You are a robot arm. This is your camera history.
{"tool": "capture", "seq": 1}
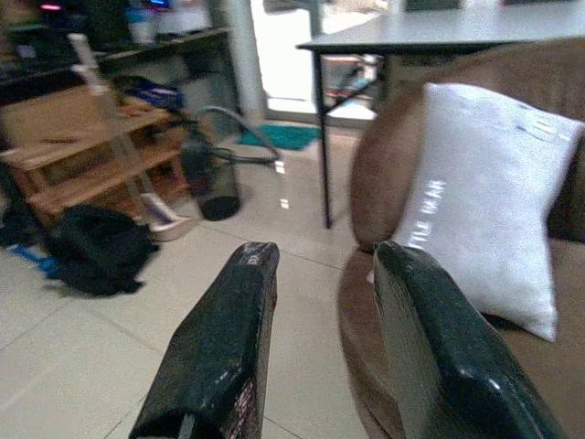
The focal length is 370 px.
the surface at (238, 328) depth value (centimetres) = 6.4
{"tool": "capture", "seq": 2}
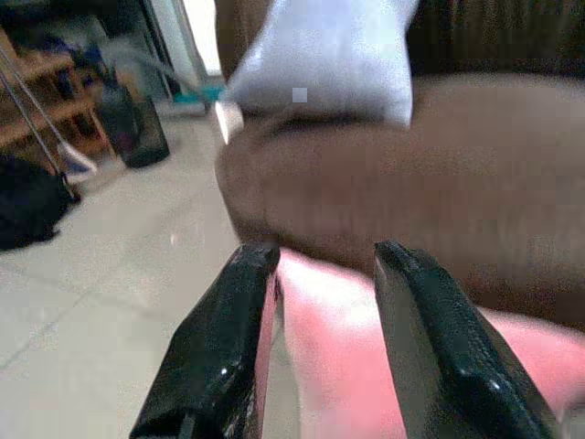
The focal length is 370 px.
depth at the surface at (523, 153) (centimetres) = 40.8
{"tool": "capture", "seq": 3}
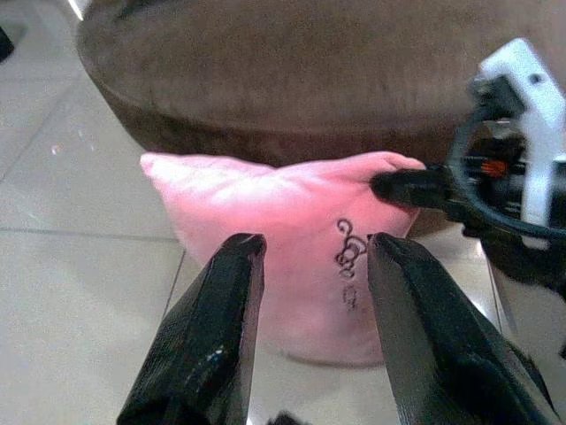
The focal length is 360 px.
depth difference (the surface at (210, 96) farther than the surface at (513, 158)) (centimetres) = 16.6
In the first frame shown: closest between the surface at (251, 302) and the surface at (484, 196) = surface at (251, 302)
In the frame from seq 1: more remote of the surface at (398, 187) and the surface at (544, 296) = surface at (398, 187)
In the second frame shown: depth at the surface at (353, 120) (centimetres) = 52.0
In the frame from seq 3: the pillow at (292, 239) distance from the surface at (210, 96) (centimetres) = 17.9
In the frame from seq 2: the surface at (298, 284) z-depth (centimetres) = 37.1
